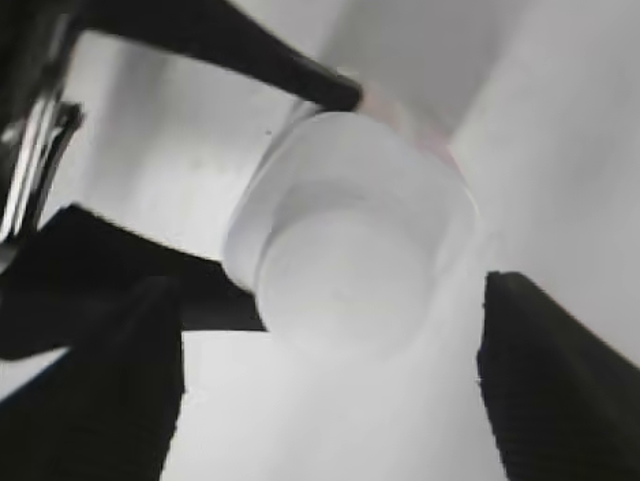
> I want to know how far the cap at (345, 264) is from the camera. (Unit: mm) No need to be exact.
143
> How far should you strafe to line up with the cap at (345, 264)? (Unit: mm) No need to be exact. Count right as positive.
3
